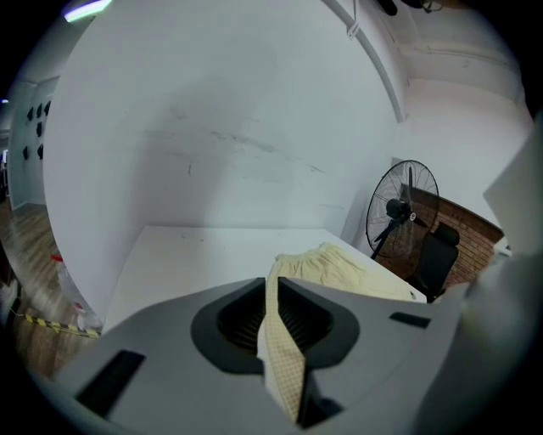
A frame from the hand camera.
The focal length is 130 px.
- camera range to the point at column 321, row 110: 41.4cm
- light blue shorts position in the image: Can't see any light blue shorts
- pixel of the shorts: column 340, row 268
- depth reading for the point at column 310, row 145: 45.8cm
